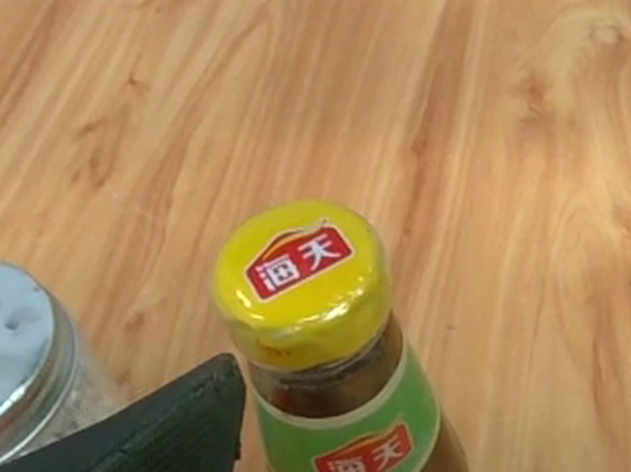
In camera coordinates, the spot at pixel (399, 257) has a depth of 405 mm.
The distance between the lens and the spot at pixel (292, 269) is 166 mm.
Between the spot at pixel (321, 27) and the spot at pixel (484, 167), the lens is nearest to the spot at pixel (484, 167).
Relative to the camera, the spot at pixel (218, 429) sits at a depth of 139 mm.
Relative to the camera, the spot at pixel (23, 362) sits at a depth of 215 mm.
